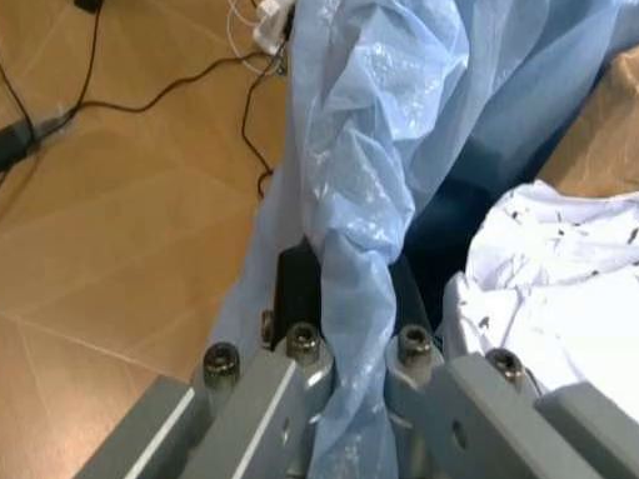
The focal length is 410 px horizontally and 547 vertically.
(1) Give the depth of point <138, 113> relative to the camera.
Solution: Looks like 99.8 centimeters.
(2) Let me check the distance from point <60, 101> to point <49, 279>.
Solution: Close to 34.3 centimeters.
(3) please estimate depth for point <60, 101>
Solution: It's about 92.0 centimeters away.
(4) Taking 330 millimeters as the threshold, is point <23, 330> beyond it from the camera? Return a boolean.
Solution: true
